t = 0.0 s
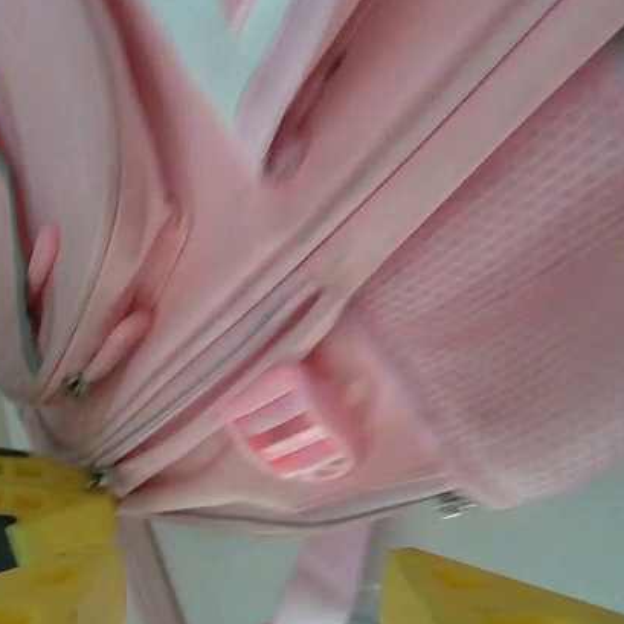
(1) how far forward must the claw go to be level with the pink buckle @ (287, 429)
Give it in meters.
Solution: 0.074 m
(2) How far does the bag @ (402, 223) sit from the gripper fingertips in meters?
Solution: 0.078 m
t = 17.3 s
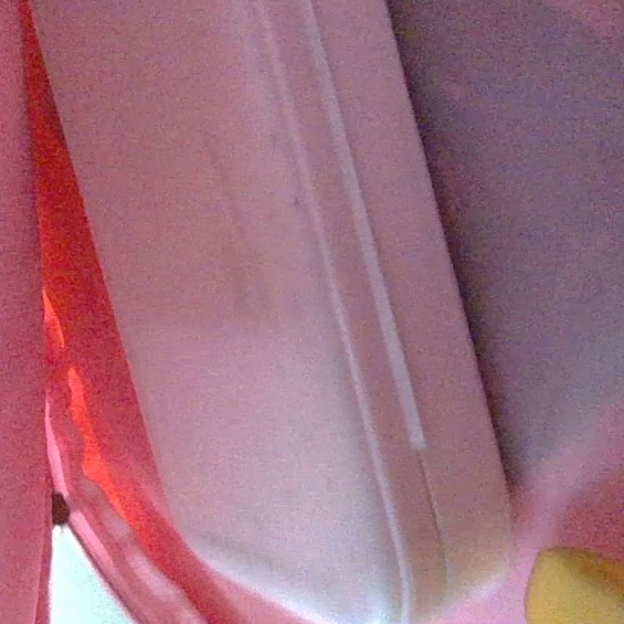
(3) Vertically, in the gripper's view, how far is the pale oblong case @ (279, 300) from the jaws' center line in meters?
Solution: 0.041 m up
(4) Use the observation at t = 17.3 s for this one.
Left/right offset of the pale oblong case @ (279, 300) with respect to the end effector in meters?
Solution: 0.003 m to the right
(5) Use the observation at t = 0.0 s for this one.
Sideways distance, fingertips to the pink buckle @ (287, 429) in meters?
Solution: 0.010 m to the right
